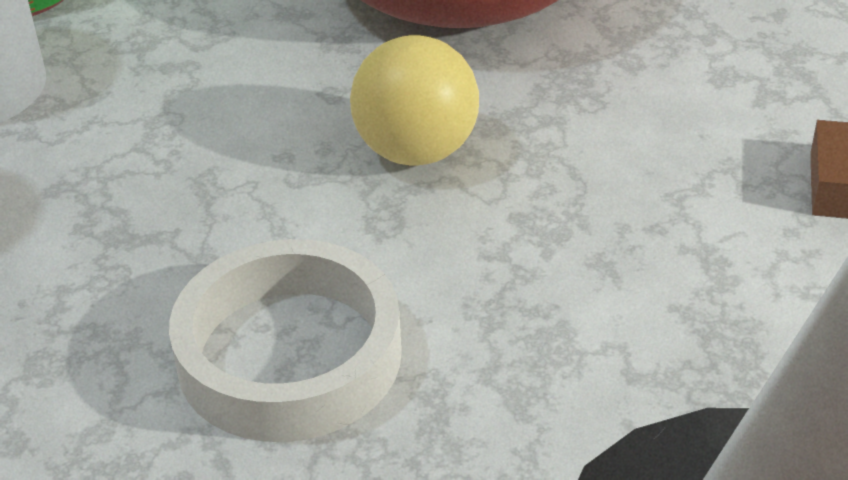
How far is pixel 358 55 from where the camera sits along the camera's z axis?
77.2 cm

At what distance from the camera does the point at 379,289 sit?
600mm

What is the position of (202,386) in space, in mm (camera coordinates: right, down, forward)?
(-88, 58, 564)

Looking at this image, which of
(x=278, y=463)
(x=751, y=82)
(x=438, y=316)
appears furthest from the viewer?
(x=751, y=82)

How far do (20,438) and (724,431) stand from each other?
31.8 centimetres

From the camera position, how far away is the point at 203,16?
0.805 meters

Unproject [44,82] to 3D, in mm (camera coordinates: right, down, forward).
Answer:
(-203, -84, 760)

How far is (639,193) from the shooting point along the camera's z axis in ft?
2.226

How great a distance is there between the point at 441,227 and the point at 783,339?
0.164 meters

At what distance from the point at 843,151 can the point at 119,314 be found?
341mm

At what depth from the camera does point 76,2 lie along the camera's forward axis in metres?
0.820

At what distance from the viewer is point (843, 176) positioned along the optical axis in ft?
2.137

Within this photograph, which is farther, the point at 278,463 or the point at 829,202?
the point at 829,202

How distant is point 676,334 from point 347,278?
14.3 cm

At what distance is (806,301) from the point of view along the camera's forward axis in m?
0.621

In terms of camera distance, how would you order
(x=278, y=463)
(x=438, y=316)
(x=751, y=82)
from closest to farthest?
(x=278, y=463) < (x=438, y=316) < (x=751, y=82)

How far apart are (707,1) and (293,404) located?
1.246 feet

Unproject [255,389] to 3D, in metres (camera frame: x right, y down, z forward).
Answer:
(-0.066, 0.059, 0.559)

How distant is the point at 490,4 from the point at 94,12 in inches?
9.35

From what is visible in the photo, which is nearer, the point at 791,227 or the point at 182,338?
the point at 182,338

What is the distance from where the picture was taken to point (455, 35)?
0.783 meters

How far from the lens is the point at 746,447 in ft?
1.040

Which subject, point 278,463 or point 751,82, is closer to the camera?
point 278,463
